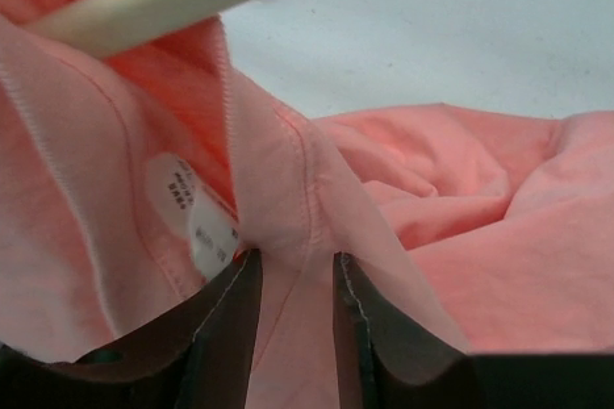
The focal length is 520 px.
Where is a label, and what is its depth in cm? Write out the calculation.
Location: (189, 211)
Edge pixels: (168, 228), (212, 197)
Span in the image = sqrt((212 - 168)**2 + (228 - 197)**2) = 54 px
Real span ~ 1.3 cm
Distance from the camera = focal length * real span / span in the image = 520 * 1.3 / 54 = 12.5 cm
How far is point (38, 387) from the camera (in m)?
0.040
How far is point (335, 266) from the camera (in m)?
0.139
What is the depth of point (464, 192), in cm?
30.8
